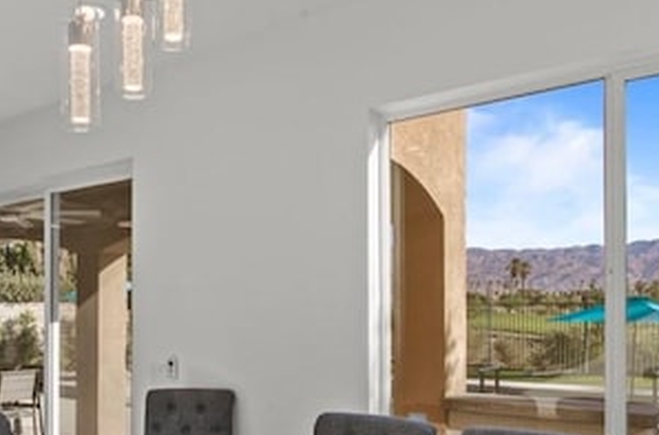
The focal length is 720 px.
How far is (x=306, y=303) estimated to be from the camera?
3.24 m

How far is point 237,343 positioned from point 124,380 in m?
1.28

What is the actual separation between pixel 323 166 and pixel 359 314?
68 centimetres

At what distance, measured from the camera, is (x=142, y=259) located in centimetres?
389

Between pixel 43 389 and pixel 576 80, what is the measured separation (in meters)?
3.67

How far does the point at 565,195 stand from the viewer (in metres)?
2.95

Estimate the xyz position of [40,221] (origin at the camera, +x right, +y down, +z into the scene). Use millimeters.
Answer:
(-1999, 19, 4752)

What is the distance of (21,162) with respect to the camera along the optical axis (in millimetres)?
4699

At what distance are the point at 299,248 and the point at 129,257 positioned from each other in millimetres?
1417

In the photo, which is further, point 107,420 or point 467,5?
point 107,420

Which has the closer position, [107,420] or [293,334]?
[293,334]

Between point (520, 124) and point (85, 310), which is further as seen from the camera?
point (85, 310)

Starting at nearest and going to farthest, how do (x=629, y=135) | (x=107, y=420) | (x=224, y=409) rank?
(x=629, y=135), (x=224, y=409), (x=107, y=420)

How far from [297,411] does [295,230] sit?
0.82 meters

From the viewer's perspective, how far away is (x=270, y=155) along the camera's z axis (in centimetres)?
343

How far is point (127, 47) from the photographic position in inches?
73.0

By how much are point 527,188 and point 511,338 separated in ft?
1.95

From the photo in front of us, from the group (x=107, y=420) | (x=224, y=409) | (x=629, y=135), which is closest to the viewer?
(x=629, y=135)

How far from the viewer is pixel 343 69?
3.27 metres

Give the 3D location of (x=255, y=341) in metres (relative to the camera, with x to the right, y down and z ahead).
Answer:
(-0.35, 0.59, 3.37)

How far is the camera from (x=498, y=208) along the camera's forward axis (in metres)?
3.10

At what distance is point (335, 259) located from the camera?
3187mm

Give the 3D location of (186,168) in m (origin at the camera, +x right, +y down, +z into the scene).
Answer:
(-0.75, -0.25, 3.74)
